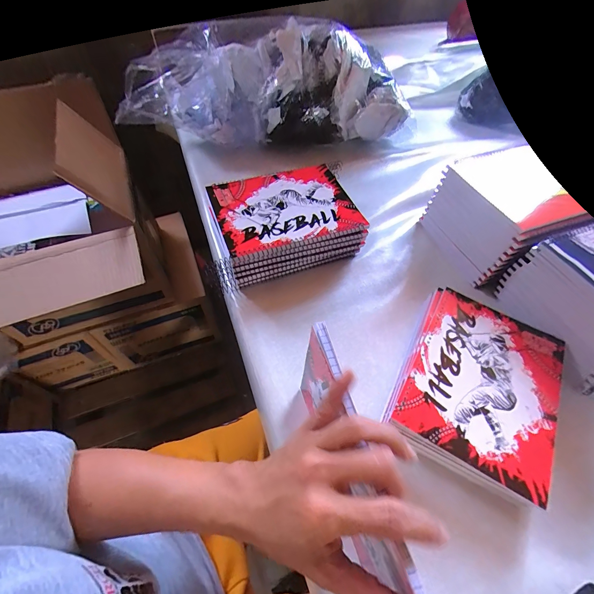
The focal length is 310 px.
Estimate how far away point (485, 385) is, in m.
0.338
